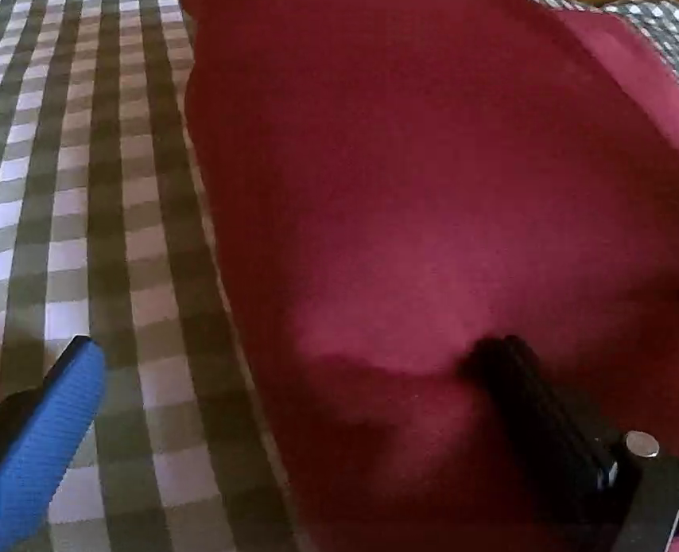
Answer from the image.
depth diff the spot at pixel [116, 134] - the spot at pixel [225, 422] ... 7 cm.
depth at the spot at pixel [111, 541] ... 10 cm.
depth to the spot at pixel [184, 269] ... 16 cm.
